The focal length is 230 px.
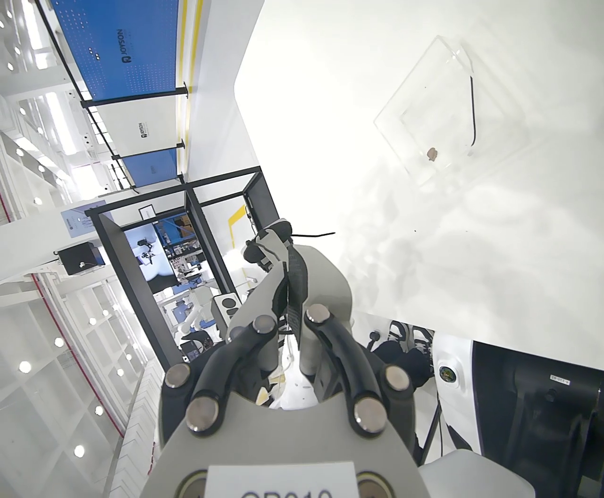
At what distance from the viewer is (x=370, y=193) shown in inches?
13.68

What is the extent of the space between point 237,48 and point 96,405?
211.62 inches

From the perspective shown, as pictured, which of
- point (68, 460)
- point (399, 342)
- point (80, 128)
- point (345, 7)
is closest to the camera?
point (345, 7)

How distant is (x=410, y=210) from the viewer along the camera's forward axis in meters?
0.300

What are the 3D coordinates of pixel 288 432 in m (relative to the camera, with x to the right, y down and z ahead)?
(-0.001, 0.047, 0.057)

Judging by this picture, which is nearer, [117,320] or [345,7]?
[345,7]

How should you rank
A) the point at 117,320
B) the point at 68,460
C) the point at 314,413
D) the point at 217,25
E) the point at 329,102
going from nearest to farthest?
the point at 314,413
the point at 329,102
the point at 217,25
the point at 68,460
the point at 117,320

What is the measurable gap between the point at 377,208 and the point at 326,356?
0.308m

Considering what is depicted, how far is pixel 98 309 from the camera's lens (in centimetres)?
441.1

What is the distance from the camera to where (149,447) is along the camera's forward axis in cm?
359.1

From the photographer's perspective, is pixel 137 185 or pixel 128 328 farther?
pixel 128 328

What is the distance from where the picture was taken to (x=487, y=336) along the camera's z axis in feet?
0.887

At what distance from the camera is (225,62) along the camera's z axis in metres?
1.852

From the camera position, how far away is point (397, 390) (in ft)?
0.221

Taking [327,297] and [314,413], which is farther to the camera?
[327,297]

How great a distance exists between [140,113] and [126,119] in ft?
0.692

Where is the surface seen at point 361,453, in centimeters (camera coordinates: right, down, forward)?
(1.7, 5.0, 5.3)

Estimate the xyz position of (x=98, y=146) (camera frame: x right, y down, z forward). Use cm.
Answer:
(-355.3, -186.2, 391.5)

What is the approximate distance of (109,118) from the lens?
2878 mm

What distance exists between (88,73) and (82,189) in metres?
2.959

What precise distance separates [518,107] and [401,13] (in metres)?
0.155

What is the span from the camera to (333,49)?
0.300 metres

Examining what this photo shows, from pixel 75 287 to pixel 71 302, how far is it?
0.984 ft
